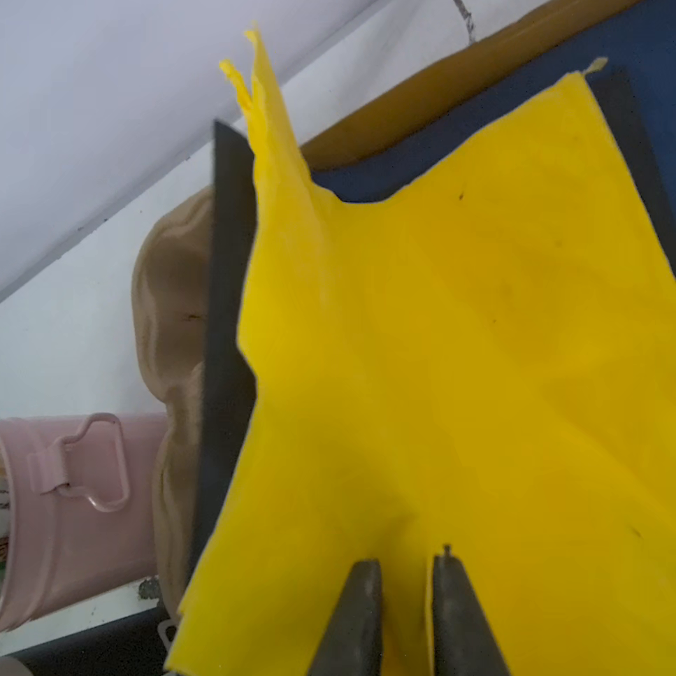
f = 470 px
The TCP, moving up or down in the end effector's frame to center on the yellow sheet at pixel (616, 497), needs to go 1.2 inches down.
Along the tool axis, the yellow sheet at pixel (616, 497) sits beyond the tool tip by 1.9 inches.
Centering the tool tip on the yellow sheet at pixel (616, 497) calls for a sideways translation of 2.8 inches right.
